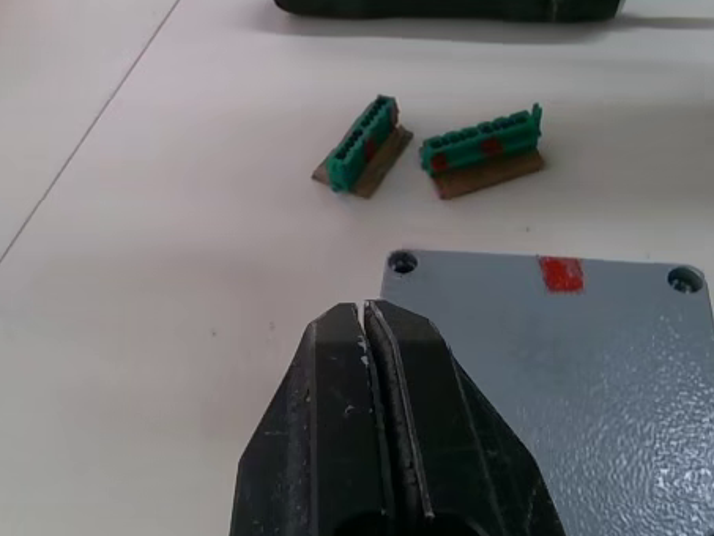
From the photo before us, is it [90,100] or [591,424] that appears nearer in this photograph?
[591,424]

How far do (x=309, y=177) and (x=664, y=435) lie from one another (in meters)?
0.175

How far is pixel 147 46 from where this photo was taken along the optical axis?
0.342 meters

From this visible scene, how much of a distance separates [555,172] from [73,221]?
0.208m

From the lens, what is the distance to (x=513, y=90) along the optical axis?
285 millimetres

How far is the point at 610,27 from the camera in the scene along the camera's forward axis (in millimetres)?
301

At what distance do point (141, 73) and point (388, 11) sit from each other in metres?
0.134

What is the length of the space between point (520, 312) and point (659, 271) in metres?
0.036

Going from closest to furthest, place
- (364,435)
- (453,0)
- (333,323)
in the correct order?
(364,435) < (333,323) < (453,0)

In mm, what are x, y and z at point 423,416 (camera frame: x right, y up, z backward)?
(7, -16, -66)

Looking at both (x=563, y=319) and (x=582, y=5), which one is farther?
(x=582, y=5)

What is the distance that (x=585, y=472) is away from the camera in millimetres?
127

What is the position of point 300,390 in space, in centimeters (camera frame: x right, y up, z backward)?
(-0.7, -1.4, -7.2)

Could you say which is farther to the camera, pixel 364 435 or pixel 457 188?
pixel 457 188

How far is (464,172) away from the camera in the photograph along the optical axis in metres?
0.252

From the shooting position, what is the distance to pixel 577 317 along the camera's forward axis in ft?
0.488

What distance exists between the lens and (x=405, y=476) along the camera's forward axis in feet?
0.202

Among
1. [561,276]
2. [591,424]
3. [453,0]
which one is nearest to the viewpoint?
[591,424]

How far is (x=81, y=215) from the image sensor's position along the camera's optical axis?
26.9cm

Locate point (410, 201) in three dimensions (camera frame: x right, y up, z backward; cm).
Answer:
(2.1, 2.7, -25.4)

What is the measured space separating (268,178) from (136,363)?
9.7cm

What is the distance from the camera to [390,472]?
63mm

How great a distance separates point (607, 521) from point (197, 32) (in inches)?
12.45
